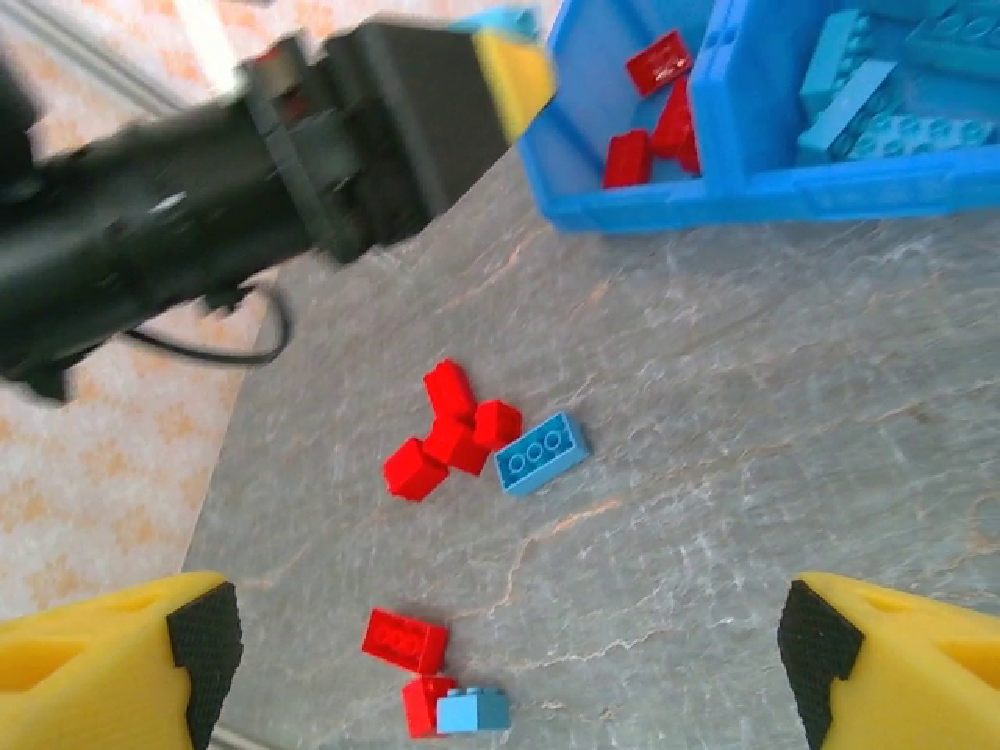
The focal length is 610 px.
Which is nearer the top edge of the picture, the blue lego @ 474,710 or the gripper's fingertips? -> the gripper's fingertips
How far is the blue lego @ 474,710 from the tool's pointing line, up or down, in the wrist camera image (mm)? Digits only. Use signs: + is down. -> 271
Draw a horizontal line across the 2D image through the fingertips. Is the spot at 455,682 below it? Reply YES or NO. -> YES
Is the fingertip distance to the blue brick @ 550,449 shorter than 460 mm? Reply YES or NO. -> YES
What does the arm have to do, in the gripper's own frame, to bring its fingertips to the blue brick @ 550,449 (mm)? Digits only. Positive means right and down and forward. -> [30, 160, 285]
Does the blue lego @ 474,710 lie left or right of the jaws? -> left
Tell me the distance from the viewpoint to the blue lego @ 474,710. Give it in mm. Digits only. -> 365
